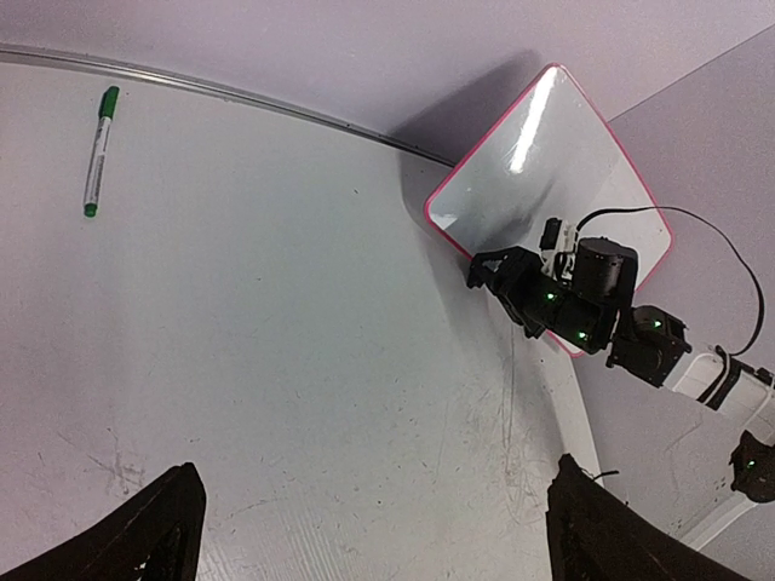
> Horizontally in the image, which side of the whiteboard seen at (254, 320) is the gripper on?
Right.
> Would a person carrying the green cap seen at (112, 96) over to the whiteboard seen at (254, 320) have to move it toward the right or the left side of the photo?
Right.
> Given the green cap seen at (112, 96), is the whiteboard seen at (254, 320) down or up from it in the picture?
Down.
